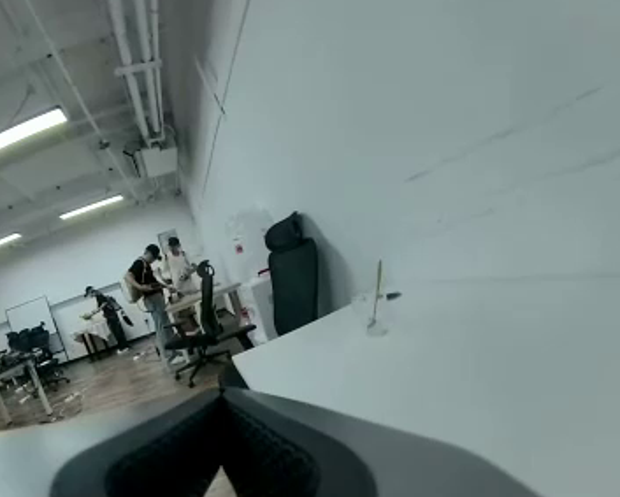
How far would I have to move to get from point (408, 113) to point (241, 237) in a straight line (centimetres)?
129 centimetres
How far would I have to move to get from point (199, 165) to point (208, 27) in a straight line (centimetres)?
204 centimetres
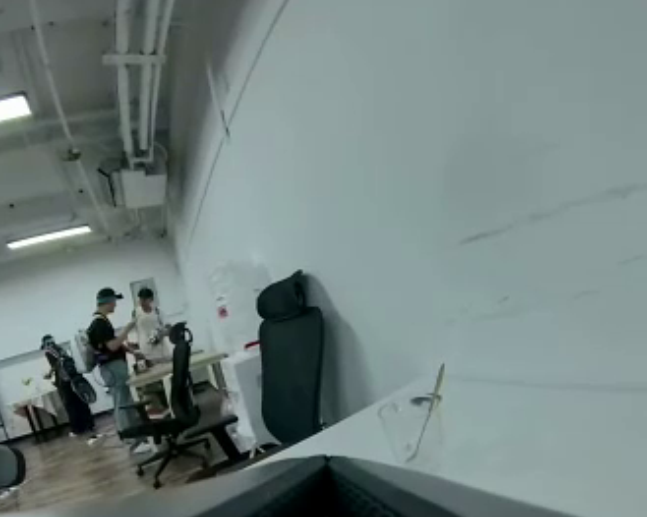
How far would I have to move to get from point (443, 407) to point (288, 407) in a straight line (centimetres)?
73 centimetres
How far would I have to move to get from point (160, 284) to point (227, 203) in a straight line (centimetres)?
343 centimetres
